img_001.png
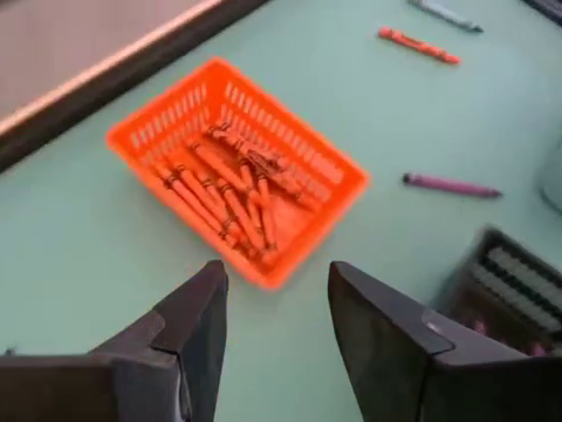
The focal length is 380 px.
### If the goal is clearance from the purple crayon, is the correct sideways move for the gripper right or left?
Left

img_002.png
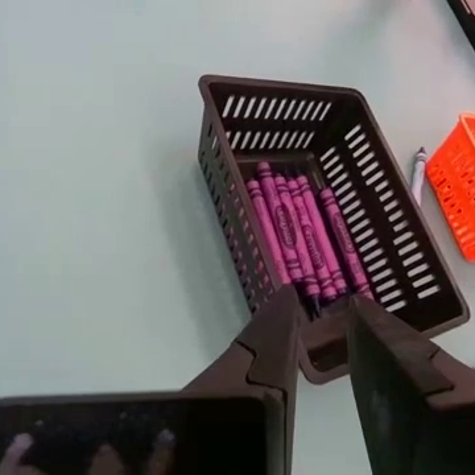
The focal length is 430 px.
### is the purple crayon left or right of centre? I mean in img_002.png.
Right

